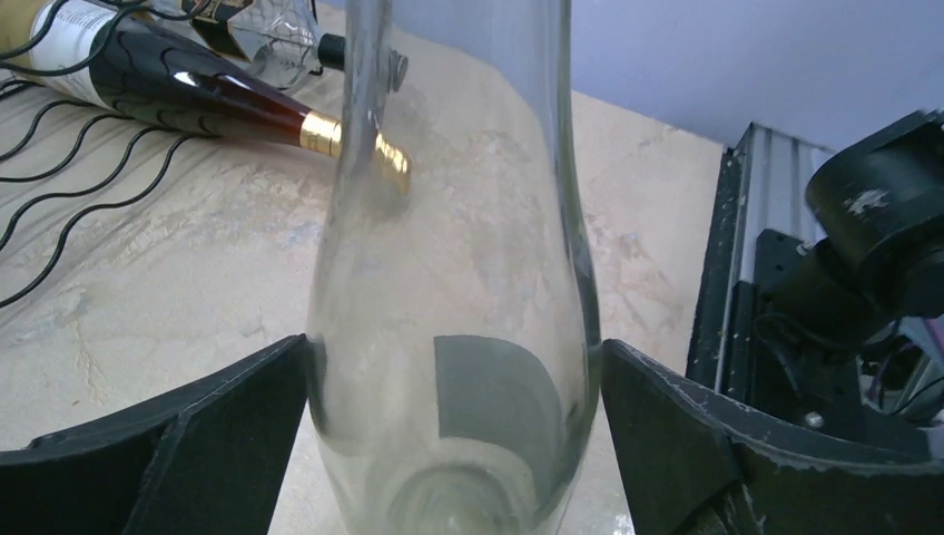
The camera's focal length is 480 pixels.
> Pushing it away from the image centre, which direction does the gold-and-dark label at pixel (210, 22) go: right or left?
left
> After an up-down flip of the picture, where would the gold cap at pixel (320, 138) sit relative to the bottle at pixel (155, 78): right or left?
right
> In the camera's view, which way, right or left, should the bottle at pixel (155, 78) be pushed to move it away from the gripper?
left
> With x increasing toward the image's left edge, which of the gold cap at pixel (320, 138) or the white label at pixel (64, 47) has the larger x?
the white label
> If only the right half of the picture were kept, would the white label at pixel (64, 47) be cropped out?
yes
